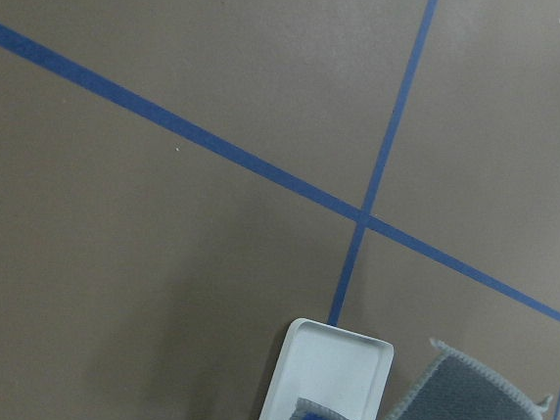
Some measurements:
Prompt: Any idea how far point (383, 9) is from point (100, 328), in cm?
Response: 31 cm or so.

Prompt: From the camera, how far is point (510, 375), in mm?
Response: The depth is 487 mm.

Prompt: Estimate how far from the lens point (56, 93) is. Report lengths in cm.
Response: I'd say 24 cm.

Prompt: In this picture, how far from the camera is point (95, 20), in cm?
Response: Estimated at 25 cm.

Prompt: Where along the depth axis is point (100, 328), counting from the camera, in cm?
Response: Roughly 26 cm.

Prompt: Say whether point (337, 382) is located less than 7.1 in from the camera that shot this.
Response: no

